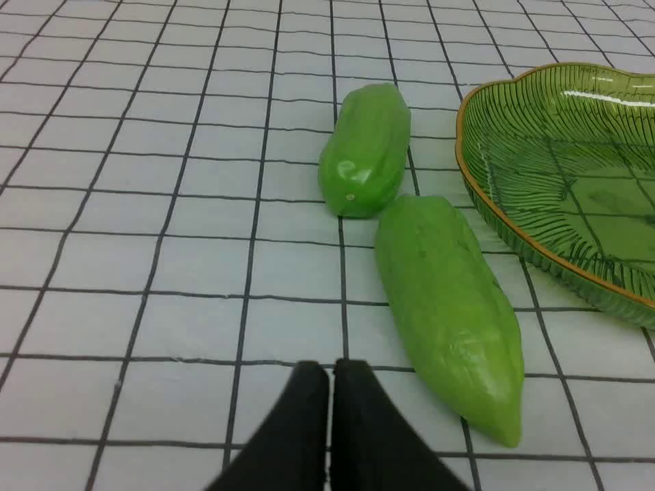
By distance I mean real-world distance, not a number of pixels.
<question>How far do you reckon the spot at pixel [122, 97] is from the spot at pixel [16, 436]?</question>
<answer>25.8 cm</answer>
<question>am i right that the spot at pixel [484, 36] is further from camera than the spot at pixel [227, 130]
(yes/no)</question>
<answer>yes</answer>
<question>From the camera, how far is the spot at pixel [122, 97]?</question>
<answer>42.2 cm</answer>
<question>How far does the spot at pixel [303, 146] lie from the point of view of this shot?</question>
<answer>39.6 cm</answer>
